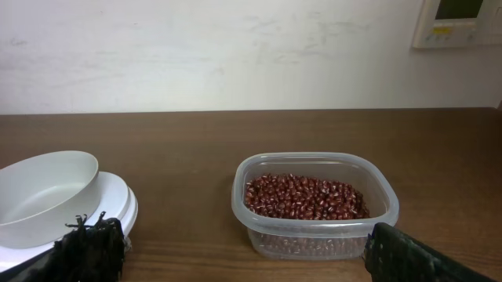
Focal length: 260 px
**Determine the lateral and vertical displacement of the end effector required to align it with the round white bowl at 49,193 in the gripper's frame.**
9.7 inches left and 4.6 inches down

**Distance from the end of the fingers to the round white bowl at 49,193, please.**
12.9 inches

